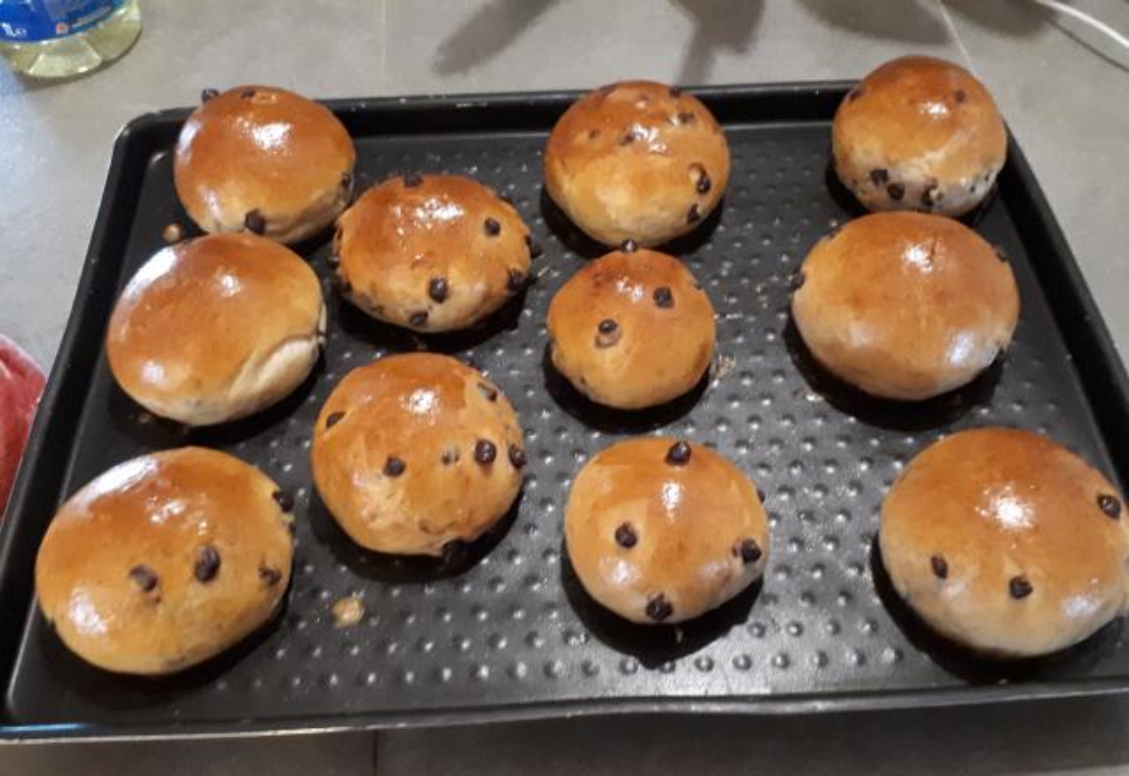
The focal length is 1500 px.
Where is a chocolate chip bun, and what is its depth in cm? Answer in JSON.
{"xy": [164, 561], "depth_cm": 50.7}
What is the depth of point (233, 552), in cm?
51.6
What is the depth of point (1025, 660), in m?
0.514
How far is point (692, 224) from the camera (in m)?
0.619
